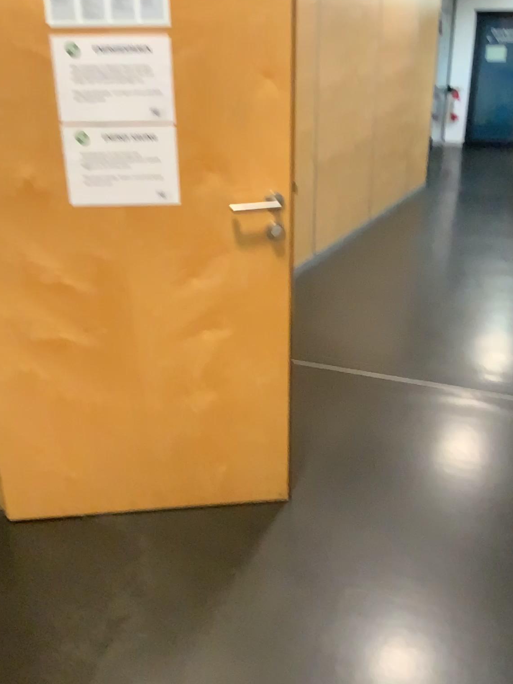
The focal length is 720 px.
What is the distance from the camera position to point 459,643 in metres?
1.86

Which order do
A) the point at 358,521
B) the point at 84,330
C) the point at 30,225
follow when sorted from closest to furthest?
the point at 30,225, the point at 84,330, the point at 358,521

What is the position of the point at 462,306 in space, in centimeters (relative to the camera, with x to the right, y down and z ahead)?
(120, -21, 413)

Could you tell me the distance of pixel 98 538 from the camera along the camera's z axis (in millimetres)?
2260

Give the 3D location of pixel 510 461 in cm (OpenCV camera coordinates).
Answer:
(93, 44, 259)

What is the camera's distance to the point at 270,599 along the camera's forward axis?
6.61ft

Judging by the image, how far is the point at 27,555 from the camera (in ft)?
7.22

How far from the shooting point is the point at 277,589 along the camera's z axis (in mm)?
2048

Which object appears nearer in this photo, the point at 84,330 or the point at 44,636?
the point at 44,636

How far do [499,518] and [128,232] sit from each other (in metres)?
1.47

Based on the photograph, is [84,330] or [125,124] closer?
[125,124]

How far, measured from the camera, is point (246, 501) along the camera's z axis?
242 cm

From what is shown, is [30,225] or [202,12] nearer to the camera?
[202,12]

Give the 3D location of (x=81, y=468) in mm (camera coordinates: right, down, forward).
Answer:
(-567, 409, 2343)

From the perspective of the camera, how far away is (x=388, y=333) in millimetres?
3721

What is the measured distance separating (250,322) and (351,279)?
252 centimetres

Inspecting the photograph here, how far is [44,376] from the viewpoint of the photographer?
2198mm

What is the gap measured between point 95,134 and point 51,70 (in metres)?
0.18

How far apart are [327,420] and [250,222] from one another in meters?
1.12

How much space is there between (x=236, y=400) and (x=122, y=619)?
0.72 m

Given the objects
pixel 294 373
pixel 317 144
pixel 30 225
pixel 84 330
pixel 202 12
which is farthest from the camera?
pixel 317 144

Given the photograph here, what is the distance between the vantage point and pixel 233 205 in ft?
6.62

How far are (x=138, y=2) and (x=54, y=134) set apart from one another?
395 mm
